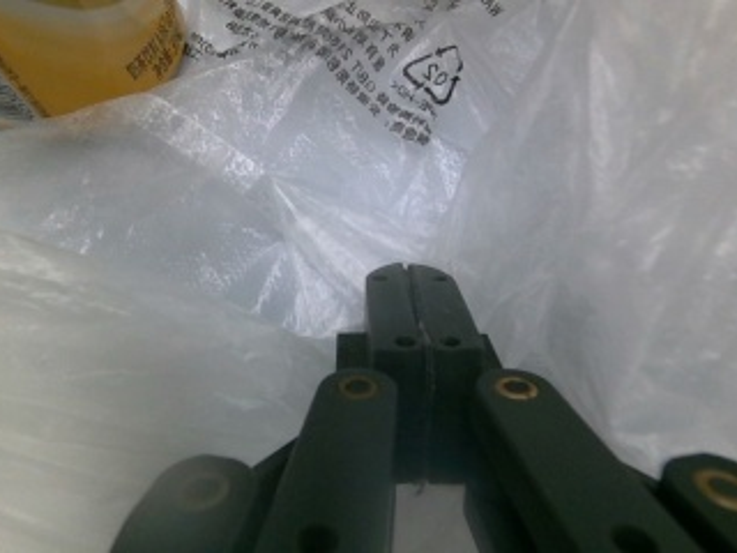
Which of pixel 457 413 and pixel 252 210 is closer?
pixel 457 413

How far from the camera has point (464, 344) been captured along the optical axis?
78 mm

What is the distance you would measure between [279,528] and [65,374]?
0.067 m

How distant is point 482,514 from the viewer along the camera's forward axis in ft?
0.235

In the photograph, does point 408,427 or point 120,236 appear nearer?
point 408,427

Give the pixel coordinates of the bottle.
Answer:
[47,51]

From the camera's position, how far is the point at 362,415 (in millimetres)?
65

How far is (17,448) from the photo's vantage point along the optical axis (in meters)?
0.092

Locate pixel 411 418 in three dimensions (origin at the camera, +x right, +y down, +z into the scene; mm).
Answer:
(7, 22, 79)

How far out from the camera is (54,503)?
9.2 centimetres

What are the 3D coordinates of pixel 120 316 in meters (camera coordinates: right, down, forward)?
(-0.049, 0.008, 0.098)

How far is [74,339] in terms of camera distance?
9.5cm

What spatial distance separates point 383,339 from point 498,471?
0.084 feet

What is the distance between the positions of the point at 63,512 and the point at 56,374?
26 mm

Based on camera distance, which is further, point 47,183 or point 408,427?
point 47,183

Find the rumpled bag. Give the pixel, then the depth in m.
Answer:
(104, 381), 0.095 m

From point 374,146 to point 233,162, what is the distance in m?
0.038

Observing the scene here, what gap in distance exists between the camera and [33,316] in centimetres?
9.5

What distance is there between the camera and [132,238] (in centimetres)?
11.7
